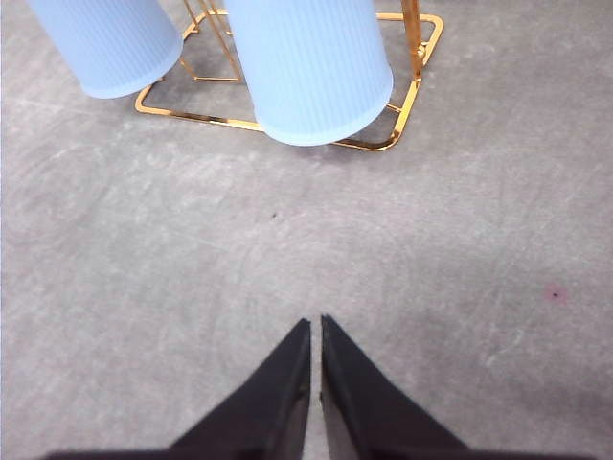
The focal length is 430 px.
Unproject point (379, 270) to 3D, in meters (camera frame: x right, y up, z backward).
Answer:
(0.035, -0.022, -0.231)

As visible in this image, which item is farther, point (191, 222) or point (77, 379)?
point (191, 222)

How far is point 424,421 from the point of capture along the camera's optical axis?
7.4cm

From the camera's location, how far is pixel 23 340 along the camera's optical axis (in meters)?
0.27

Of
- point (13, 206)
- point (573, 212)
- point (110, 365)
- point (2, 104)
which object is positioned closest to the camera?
point (573, 212)

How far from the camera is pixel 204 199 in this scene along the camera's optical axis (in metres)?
0.29

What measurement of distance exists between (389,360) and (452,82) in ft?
0.61

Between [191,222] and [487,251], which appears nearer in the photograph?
[487,251]

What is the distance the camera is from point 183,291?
10.12 inches

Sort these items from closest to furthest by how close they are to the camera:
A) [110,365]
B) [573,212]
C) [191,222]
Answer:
1. [573,212]
2. [110,365]
3. [191,222]

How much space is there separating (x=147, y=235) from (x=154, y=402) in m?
0.11

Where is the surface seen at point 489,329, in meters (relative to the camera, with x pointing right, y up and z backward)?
(0.082, -0.047, -0.203)

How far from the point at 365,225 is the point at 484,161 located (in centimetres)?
7.7

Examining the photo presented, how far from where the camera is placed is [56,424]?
23.5 centimetres

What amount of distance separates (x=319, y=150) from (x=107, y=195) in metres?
0.16

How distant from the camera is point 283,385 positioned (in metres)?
0.09

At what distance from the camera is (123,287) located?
27.0 centimetres

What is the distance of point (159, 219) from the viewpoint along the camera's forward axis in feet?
0.95

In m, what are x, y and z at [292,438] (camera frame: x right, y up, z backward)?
(-0.004, -0.041, -0.085)

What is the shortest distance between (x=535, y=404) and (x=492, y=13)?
0.26m

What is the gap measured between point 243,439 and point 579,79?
285 millimetres

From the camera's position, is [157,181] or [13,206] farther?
[13,206]

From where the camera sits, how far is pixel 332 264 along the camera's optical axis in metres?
0.24
